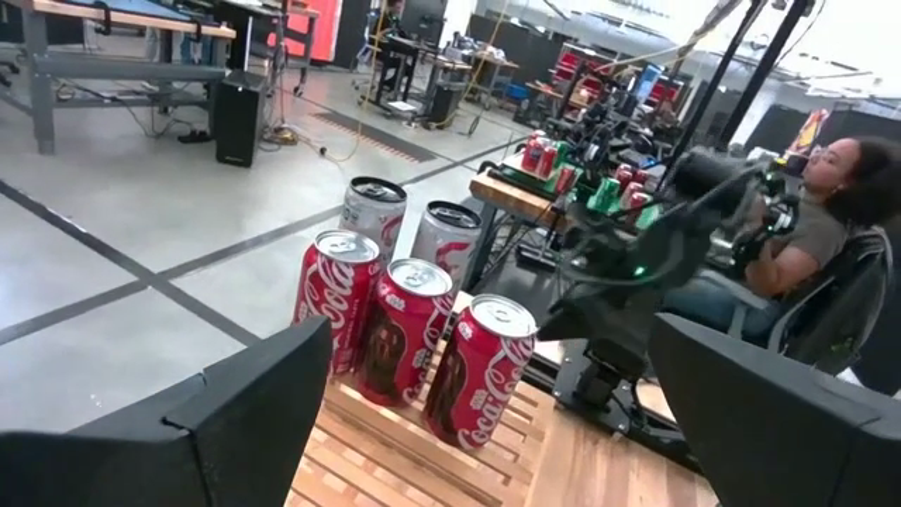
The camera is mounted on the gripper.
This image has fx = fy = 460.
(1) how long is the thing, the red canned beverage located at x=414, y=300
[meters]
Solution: ~0.129m
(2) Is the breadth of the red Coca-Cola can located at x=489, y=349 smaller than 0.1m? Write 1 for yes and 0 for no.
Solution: 1
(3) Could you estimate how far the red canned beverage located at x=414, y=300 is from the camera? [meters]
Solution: ~0.350m
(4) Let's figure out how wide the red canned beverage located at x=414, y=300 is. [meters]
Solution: ~0.058m
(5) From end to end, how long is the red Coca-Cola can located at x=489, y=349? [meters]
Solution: ~0.130m
